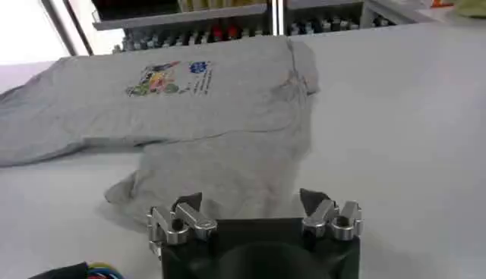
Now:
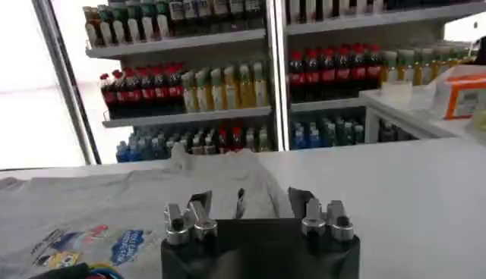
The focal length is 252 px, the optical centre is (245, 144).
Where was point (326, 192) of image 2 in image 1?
[313, 64]
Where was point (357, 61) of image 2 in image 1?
out of view
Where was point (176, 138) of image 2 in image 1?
[171, 41]
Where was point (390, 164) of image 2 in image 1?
[369, 44]
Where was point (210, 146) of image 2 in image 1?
hidden
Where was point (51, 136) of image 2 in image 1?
[35, 44]
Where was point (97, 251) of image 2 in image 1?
[140, 105]
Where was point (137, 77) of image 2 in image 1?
out of view
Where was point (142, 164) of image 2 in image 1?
[153, 53]
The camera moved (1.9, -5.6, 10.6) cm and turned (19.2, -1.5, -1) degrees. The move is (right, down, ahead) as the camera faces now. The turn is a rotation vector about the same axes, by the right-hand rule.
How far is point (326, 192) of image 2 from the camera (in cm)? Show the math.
Match in image 1: (313, 64)
Lens distortion: small
Corrected for the turn = (313, 64) rotated by (-19.2, 1.5, 1) degrees = (317, 152)
Parallax in y = 152 - 192 = -40 px
Pixels from centre = 152 - 144 = 8 px
Depth = (focal length * move down - pixels from centre * move ahead) / parallax = (252 * (-5.6) - 8 * 10.6) / (-40) = (-1411.2 - 84.8) / (-40) = -1496 / (-40) = 37.4 cm
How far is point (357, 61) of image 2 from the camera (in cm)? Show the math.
Match in image 1: out of view, so can't triangulate
Depth ≈ 116.8 cm
